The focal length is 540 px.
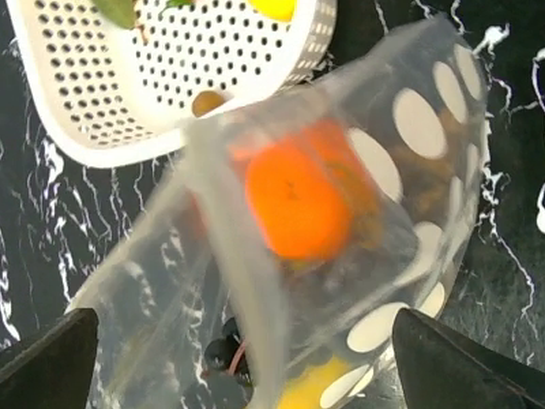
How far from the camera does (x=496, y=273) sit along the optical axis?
0.33 metres

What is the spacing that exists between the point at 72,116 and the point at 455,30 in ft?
0.91

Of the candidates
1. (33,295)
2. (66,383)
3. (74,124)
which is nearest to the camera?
(66,383)

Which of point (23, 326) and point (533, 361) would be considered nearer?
point (533, 361)

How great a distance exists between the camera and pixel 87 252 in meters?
0.52

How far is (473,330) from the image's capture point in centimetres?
34.1

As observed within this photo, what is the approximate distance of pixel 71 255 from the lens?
20.85 inches

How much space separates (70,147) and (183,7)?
14.1 cm

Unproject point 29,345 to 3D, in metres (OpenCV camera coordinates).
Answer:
(-0.053, 0.031, 0.111)

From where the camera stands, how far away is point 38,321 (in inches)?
23.13

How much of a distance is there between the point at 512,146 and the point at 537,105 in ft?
0.08

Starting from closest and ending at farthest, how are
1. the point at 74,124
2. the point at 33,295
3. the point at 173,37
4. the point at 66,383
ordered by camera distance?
the point at 66,383
the point at 74,124
the point at 173,37
the point at 33,295

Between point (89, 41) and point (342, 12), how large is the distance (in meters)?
0.21

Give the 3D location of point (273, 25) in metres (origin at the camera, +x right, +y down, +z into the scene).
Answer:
(0.000, -0.126, 0.390)

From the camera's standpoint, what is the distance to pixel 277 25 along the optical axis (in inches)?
15.43

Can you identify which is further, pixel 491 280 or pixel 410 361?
pixel 491 280

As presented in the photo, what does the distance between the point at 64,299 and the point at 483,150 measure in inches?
16.90

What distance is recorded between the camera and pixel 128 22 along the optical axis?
449 mm

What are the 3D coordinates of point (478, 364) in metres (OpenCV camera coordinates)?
(0.039, 0.031, 0.101)

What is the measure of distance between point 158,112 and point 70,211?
0.511 ft

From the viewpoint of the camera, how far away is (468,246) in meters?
0.34

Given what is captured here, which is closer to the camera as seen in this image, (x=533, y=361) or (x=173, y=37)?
(x=533, y=361)

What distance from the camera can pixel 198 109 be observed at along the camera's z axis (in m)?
0.40
